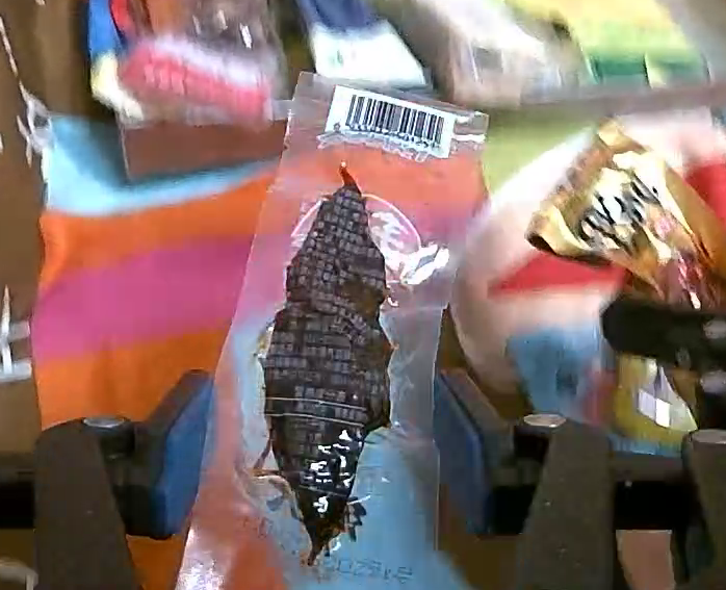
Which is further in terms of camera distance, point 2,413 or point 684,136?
point 684,136

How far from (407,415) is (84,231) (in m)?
0.205

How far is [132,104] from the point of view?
28.4 cm

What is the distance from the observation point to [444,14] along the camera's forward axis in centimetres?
31.3

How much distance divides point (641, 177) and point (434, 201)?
0.107 m

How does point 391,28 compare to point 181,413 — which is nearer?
point 181,413

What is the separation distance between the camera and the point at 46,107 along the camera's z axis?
312mm

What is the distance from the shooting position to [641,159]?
25.0cm

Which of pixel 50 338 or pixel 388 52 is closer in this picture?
pixel 50 338

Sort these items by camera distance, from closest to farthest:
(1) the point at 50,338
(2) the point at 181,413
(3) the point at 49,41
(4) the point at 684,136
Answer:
(2) the point at 181,413 < (1) the point at 50,338 < (3) the point at 49,41 < (4) the point at 684,136

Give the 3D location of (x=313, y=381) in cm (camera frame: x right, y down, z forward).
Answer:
(-0.9, 1.6, 14.7)

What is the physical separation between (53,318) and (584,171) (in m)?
0.195

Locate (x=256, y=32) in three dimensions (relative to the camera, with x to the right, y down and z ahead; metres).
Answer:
(-0.045, -0.112, 0.317)

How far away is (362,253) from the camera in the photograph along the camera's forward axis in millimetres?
164

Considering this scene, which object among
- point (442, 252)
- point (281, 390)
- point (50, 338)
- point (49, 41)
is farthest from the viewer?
point (49, 41)

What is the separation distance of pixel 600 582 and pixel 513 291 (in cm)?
27.2

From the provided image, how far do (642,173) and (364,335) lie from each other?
0.464 feet

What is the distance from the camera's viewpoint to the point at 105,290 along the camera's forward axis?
0.282 m

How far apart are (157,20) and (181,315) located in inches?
5.38

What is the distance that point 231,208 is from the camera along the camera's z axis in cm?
32.1

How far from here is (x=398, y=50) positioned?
30.7 cm

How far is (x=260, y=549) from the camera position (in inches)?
5.30

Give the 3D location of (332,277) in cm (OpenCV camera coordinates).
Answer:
(-0.6, -0.4, 15.9)
